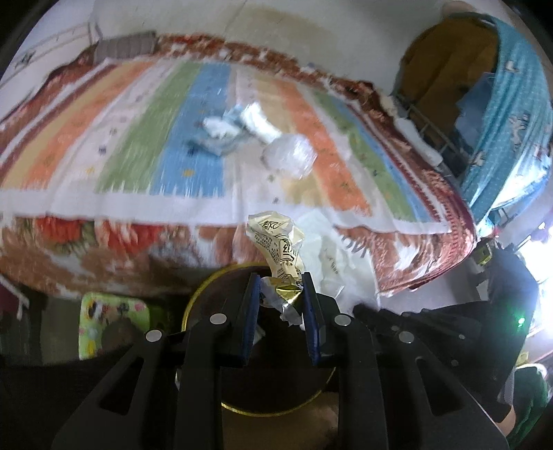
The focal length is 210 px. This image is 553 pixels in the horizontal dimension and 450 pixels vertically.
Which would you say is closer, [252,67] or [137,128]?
[137,128]

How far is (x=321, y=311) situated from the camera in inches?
3.34

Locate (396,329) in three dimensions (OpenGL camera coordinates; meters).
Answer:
(0.097, -0.084, -0.142)

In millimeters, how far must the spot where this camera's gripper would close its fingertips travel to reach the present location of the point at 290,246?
25

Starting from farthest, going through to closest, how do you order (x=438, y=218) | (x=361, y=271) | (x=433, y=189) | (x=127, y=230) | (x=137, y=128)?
(x=433, y=189) > (x=438, y=218) > (x=137, y=128) > (x=127, y=230) > (x=361, y=271)

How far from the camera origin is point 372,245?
0.406m

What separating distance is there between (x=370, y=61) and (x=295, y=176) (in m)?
1.315

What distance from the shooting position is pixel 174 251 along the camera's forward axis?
277 millimetres

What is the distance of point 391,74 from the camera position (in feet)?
3.474

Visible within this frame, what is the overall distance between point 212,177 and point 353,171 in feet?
1.209

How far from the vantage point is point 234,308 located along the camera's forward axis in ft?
0.293

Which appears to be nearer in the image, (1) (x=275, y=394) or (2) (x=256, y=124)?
(1) (x=275, y=394)

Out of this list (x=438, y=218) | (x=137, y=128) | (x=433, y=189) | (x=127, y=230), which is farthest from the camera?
(x=433, y=189)

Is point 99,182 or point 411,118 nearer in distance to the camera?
point 99,182

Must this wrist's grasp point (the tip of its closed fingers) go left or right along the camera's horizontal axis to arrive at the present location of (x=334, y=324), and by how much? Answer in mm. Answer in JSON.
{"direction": "right", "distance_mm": 22}

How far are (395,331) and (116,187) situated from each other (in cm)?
39.1

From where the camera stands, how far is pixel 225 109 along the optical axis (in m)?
0.481

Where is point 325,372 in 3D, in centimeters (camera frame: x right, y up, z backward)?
(7.1, -22.6, -27.2)

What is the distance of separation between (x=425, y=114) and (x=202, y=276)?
142.9cm

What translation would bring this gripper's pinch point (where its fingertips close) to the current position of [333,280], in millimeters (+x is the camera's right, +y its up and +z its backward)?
(47, -11, -50)

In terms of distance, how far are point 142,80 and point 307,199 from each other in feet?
2.222

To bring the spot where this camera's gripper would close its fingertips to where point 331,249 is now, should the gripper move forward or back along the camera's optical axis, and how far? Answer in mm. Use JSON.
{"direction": "forward", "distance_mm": 59}

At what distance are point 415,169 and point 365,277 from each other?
2.688ft

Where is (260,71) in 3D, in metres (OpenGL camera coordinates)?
(-0.091, 0.737, -0.793)

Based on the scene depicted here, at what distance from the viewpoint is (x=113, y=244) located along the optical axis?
23.7 cm

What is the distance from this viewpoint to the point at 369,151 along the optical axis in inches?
25.34

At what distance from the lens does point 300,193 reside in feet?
1.239
